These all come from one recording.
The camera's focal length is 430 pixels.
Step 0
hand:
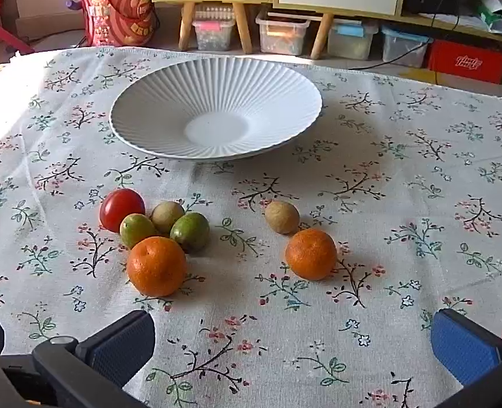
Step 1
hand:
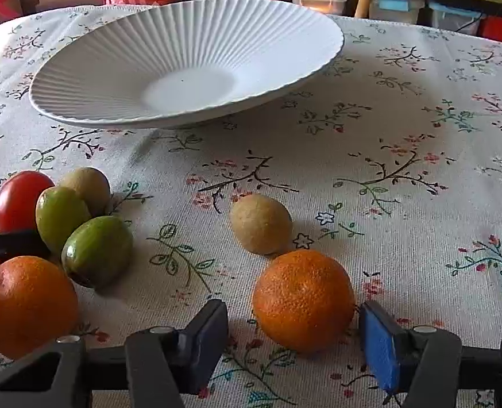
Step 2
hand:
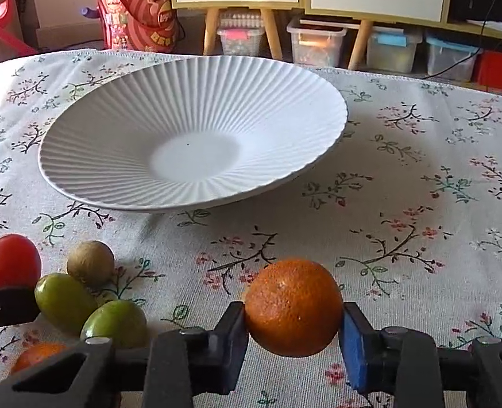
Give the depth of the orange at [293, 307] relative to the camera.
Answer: about 12.5 cm
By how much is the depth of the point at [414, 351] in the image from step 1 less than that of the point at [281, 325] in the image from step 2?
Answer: 3.4 cm
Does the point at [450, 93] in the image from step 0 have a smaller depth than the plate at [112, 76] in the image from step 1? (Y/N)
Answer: N
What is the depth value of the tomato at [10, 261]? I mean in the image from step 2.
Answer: about 18.8 cm
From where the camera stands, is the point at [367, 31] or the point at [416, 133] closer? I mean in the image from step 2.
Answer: the point at [416, 133]
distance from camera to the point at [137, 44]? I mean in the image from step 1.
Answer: about 31.8 cm
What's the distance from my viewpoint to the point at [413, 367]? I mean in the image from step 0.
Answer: about 24.5 cm
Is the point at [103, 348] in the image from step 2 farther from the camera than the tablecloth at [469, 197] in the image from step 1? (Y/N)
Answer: N
